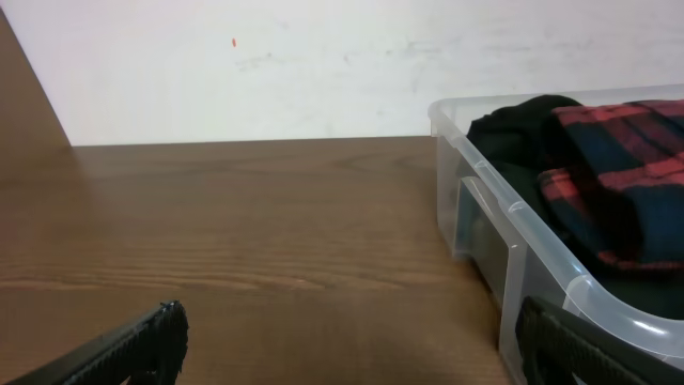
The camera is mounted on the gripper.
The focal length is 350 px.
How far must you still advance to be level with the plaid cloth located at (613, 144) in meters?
0.147

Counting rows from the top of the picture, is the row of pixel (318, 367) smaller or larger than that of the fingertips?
larger

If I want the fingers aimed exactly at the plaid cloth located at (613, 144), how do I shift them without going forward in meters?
right: 0.178, then up: 0.001

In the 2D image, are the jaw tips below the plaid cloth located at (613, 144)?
yes

